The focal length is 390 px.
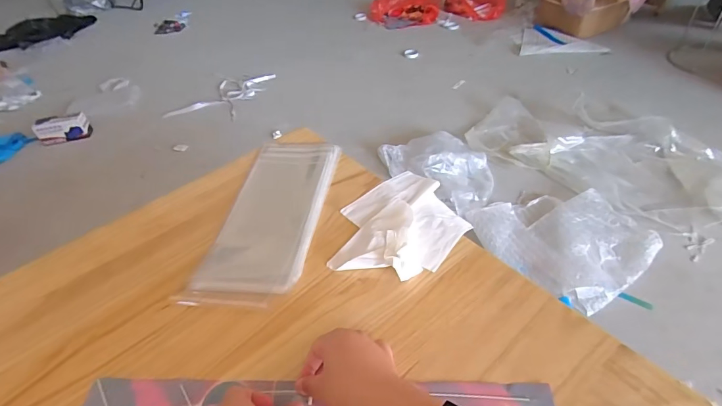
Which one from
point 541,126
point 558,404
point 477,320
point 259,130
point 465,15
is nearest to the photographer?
point 558,404

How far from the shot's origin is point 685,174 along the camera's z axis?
119.4 centimetres

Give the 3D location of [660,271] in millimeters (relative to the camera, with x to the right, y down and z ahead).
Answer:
(802, 184, 1049)

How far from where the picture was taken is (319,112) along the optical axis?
189.2 centimetres

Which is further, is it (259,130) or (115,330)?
(259,130)

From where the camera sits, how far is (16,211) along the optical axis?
57.18 inches

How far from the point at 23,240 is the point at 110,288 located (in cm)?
109.0

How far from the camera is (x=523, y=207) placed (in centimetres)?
123.7

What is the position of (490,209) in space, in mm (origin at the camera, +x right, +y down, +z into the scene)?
(401, 21, 1209)

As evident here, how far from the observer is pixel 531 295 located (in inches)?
19.89

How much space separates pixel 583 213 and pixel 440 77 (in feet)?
3.181

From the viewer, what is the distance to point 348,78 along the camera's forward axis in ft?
6.638

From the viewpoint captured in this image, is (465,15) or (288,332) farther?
(465,15)

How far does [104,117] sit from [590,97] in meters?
2.134

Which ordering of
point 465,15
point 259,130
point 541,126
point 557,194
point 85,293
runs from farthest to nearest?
point 465,15 → point 259,130 → point 541,126 → point 557,194 → point 85,293

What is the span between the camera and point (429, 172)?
4.495ft

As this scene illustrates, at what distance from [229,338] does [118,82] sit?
2.204 metres

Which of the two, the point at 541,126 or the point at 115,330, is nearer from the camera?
the point at 115,330

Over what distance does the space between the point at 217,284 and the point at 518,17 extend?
2083 millimetres

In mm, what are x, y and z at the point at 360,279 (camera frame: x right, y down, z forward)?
(0, 107, 545)

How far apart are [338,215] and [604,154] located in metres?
1.140

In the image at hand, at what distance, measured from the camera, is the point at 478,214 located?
1215mm

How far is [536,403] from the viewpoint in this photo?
409mm
